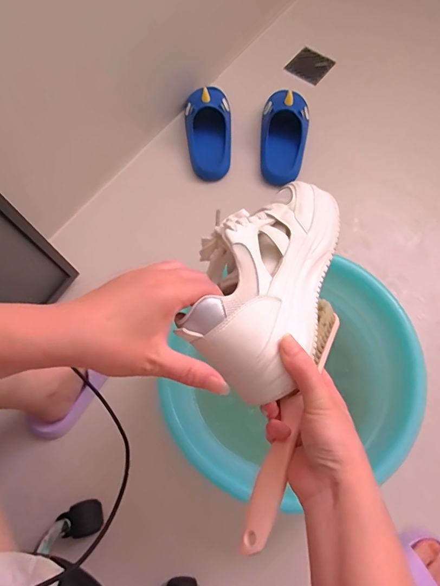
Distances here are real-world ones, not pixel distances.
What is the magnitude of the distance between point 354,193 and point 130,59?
0.516m

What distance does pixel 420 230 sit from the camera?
795 millimetres

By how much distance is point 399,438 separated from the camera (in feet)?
1.704

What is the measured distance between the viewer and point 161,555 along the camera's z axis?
0.603 meters

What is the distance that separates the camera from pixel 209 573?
1.916 feet

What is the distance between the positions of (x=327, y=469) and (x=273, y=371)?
7.9cm

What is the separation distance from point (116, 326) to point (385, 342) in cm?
46.1

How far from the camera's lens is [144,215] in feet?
2.869

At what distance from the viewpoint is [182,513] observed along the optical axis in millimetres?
639

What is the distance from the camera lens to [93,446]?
672 millimetres

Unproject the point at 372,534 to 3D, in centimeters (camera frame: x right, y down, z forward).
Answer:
(9.5, 15.1, 24.1)

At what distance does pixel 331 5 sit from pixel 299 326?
1062 millimetres

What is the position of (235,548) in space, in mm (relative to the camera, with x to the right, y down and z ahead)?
(24, 395, 596)

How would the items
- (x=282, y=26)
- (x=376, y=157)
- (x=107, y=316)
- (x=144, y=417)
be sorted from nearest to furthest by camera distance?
1. (x=107, y=316)
2. (x=144, y=417)
3. (x=376, y=157)
4. (x=282, y=26)

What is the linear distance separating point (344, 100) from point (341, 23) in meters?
0.237

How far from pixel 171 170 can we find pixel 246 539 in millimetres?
734

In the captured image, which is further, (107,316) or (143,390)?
(143,390)

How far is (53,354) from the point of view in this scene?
248 mm

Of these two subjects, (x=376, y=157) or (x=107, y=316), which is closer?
(x=107, y=316)

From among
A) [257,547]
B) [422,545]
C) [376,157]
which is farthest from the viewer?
[376,157]

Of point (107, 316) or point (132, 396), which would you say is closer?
point (107, 316)

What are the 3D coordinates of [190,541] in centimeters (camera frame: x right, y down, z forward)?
(-4.7, 39.4, 61.3)

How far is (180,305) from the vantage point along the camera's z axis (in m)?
0.283
